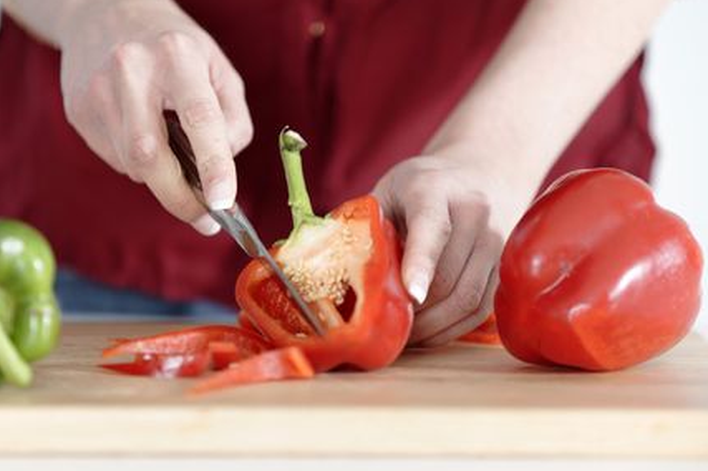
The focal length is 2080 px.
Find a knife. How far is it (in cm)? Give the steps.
Location: (232, 218)
Edges: (164, 113), (322, 334)
Span in pixels = sqrt((322 - 164)^2 + (334 - 113)^2) = 272 px
Actual span ≈ 14.1 cm
Distance from the camera = focal length * actual span / span in pixels = 2080 * 14.1 / 272 = 107.8 cm
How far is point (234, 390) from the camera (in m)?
0.994
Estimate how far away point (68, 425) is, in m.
0.948
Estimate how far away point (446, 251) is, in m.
1.086
